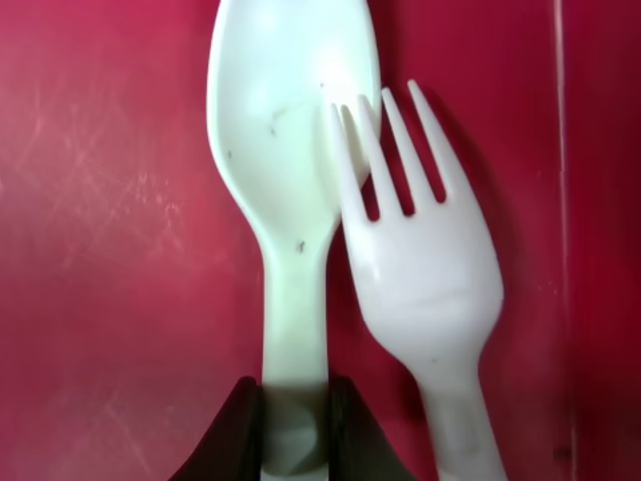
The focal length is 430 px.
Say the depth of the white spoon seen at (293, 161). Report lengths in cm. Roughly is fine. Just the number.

8

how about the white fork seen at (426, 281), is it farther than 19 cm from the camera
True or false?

False

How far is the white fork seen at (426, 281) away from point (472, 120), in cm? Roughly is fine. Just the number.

3

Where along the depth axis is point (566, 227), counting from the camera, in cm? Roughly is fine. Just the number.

9

